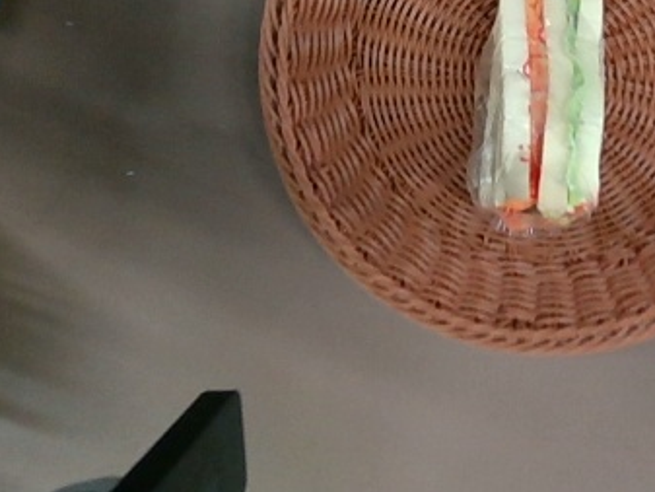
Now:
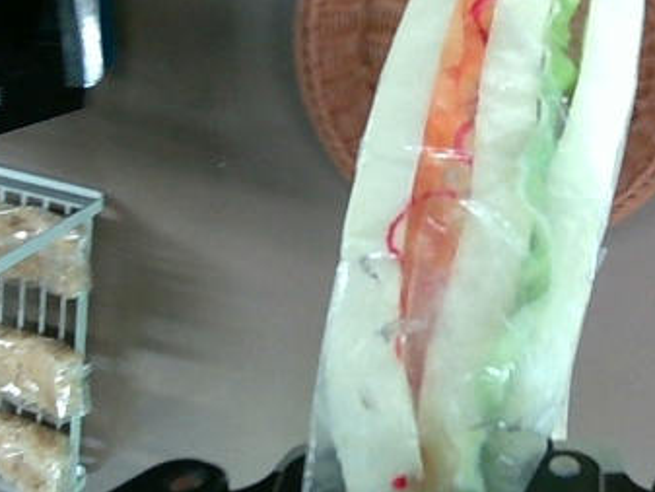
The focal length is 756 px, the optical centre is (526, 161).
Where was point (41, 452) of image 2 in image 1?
out of view
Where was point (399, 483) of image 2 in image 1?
moved
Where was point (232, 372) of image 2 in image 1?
[94, 453]
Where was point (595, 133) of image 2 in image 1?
moved
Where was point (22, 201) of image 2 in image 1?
out of view
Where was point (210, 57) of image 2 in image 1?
[139, 24]
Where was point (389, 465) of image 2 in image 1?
moved
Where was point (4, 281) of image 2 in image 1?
out of view
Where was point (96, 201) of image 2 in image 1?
out of view
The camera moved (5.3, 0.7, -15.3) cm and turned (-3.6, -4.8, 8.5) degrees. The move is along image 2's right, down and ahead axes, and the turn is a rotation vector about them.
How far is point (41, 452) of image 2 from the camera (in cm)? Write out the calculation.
In image 1: out of view, so can't triangulate
Depth ≈ 66.4 cm
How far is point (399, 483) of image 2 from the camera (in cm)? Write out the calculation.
In image 1: it moved, so can't triangulate
Depth ≈ 10.8 cm
